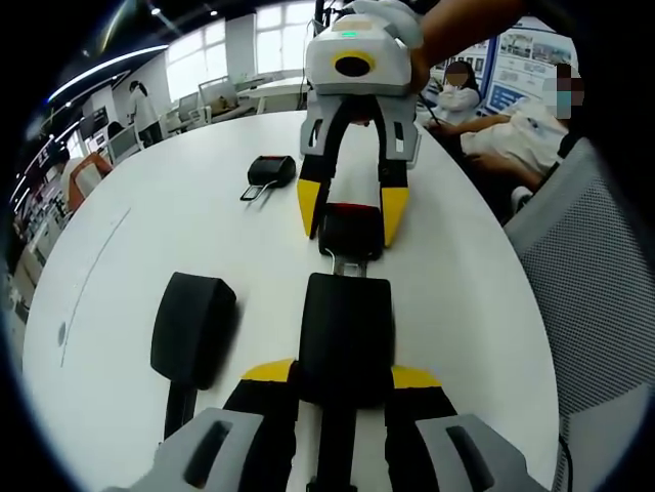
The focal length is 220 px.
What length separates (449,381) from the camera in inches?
4.42

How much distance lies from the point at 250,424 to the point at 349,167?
0.941 feet

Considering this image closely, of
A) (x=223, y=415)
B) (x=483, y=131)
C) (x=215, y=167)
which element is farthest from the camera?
(x=483, y=131)

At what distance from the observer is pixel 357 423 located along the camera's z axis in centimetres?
9.8

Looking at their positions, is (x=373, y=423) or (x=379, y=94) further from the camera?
(x=379, y=94)

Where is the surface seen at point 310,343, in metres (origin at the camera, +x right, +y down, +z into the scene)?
(-0.014, 0.039, 0.103)

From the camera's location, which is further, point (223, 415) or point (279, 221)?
point (279, 221)

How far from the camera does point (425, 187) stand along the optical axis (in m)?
0.250

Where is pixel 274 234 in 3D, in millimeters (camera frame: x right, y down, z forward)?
(-56, -28, 186)

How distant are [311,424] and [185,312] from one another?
99 millimetres

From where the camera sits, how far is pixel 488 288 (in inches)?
6.20

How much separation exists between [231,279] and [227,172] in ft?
0.645

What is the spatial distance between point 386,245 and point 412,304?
54 millimetres

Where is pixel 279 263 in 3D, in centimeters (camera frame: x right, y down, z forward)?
(-4.5, -0.1, 16.6)

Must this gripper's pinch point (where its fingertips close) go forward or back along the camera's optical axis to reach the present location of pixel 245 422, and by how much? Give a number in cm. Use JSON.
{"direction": "back", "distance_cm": 6.1}

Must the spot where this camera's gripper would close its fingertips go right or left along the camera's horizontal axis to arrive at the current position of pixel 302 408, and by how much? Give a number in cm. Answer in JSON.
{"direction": "left", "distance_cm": 2.4}

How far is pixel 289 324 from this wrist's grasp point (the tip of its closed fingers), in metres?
0.046

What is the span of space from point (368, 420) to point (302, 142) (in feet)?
0.691

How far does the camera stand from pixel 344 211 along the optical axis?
0.560 ft

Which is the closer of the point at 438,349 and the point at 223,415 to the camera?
the point at 223,415

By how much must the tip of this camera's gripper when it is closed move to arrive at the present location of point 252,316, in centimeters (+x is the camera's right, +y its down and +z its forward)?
(-6.2, -2.4, 2.2)

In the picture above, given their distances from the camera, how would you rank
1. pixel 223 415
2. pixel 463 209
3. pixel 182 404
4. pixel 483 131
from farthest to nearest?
1. pixel 483 131
2. pixel 463 209
3. pixel 182 404
4. pixel 223 415

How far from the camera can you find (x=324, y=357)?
3.91 inches

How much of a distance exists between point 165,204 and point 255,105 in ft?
8.644

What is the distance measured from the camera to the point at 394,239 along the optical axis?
0.187m

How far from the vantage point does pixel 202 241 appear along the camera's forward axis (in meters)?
0.179

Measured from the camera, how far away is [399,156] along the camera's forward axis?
151mm
